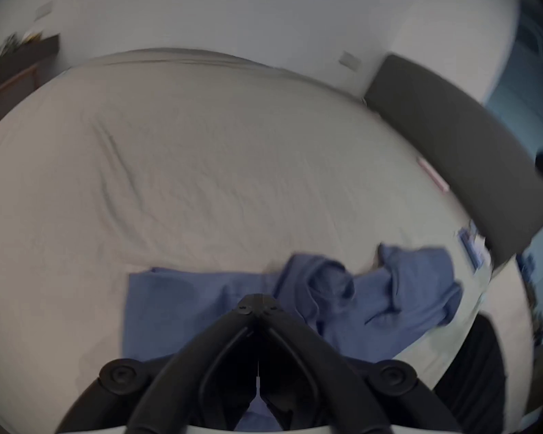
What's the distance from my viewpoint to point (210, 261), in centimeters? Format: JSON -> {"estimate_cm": 18.5}
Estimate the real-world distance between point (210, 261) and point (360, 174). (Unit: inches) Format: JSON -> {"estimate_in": 14.7}
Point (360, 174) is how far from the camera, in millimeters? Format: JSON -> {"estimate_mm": 407}
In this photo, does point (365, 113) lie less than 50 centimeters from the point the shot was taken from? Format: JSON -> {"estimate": false}
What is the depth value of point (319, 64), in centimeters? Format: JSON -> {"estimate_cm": 102.7}
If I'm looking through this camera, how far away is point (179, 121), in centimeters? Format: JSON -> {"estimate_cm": 31.5}
